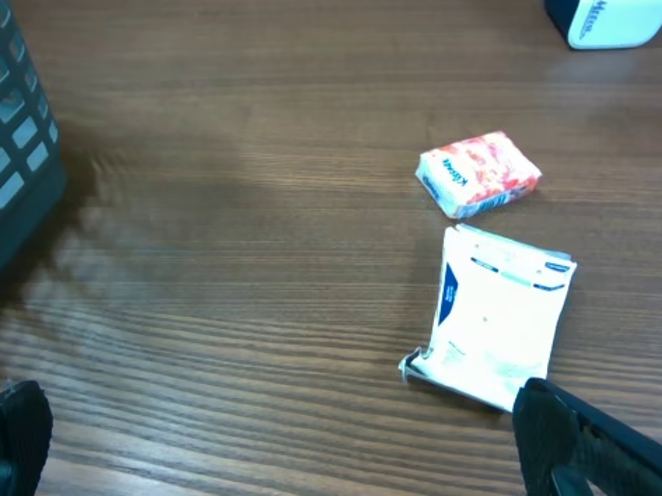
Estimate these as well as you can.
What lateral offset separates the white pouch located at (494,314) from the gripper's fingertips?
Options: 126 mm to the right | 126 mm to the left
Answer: 126 mm to the right
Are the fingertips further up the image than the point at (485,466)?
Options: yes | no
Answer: yes
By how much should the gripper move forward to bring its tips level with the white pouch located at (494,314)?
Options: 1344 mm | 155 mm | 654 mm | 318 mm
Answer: 155 mm
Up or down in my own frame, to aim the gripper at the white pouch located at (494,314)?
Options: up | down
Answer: down
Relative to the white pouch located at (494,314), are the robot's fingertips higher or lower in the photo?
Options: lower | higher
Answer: lower
